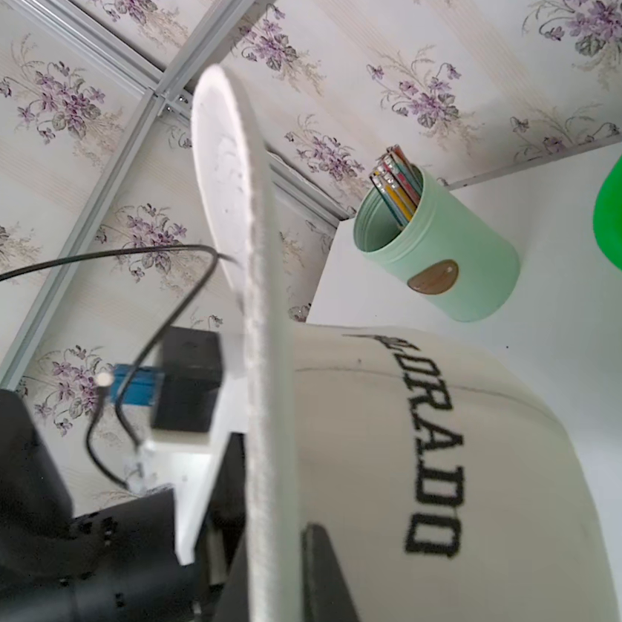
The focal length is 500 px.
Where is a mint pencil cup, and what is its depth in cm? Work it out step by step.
Location: (446, 254)
Opposite edges: (367, 194), (507, 295)
Size in pixels = √((507 − 367)² + (295 − 194)²) = 173 px
Real size ≈ 18.2 cm
Depth = focal length × real size ÷ size in pixels = 500 × 18.2 ÷ 173 = 52.6 cm
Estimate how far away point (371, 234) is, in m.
0.57
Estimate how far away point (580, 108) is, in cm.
55.1
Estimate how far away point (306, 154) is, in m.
0.86
